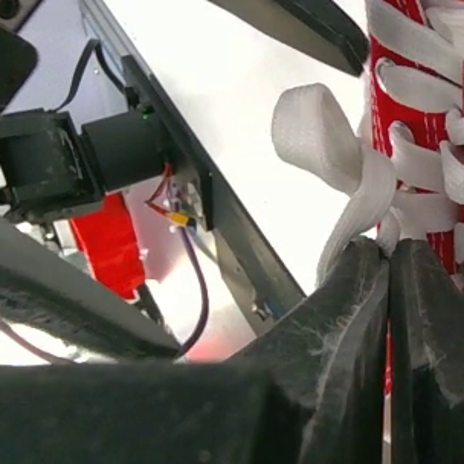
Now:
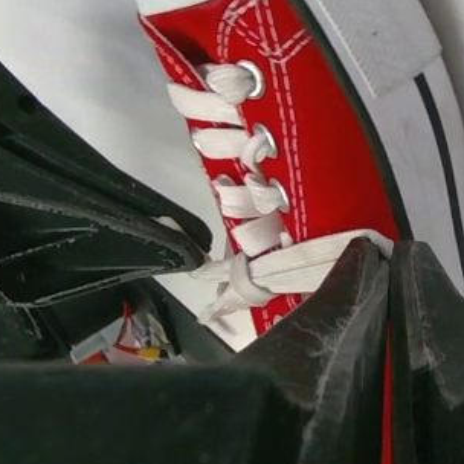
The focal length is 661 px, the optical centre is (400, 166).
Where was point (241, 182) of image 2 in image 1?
[427, 145]
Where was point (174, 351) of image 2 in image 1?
[206, 226]
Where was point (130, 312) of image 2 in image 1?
[170, 172]
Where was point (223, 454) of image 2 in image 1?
on the gripper
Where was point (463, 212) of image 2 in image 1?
out of view
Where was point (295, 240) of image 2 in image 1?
out of view
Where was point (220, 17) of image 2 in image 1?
out of view
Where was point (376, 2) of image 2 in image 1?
out of view
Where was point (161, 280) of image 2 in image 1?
[216, 154]
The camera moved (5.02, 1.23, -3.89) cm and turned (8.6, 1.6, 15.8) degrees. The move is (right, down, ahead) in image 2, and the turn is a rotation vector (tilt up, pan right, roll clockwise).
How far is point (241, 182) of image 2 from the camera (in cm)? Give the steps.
Same point in image 1: (427, 145)
Lens distortion: small
With the camera's turn undone = (427, 145) rotated by (-8.6, -1.6, -15.8) degrees = (416, 239)
Parallax in x = 416 - 241 = 175 px
Pixels from centre = 416 - 400 = 16 px
Depth = (focal length * move right - pixels from centre * move ahead) / parallax = (661 * 5.02 - 16 * (-3.89)) / 175 = (3318.22 - (-62.24)) / 175 = 3380.46 / 175 = 19.3 cm
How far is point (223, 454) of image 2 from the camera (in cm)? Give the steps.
Same point in image 1: it moves with the camera, so can't triangulate
Depth: about 3.7 cm
